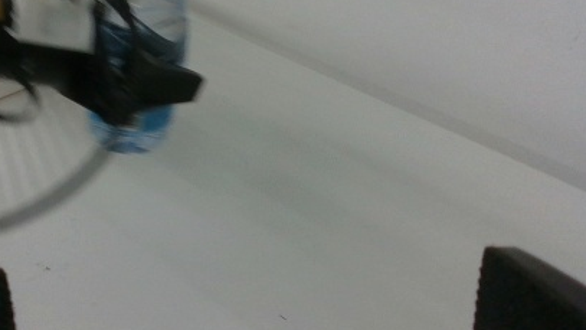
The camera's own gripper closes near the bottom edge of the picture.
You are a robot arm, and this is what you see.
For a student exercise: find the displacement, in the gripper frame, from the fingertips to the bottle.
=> left 2.0 inches, up 0.4 inches, forward 13.2 inches
